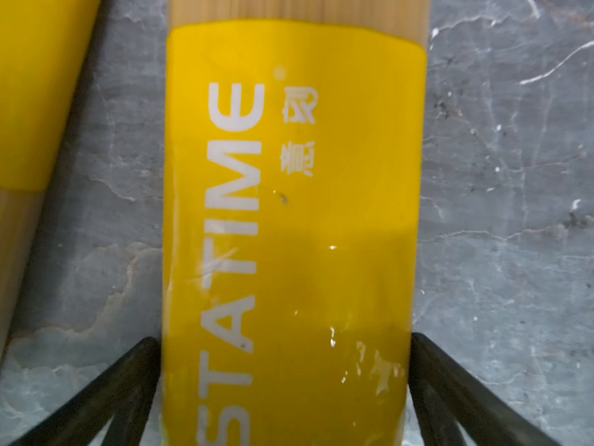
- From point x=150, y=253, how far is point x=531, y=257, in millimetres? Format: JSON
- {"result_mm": 145}
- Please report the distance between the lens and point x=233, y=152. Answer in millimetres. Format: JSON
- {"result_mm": 66}
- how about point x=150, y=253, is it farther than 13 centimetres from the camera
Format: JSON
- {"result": false}
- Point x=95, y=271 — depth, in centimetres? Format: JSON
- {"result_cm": 8.9}
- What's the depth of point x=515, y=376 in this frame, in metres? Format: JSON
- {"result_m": 0.104}
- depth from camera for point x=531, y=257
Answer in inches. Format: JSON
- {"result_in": 4.0}
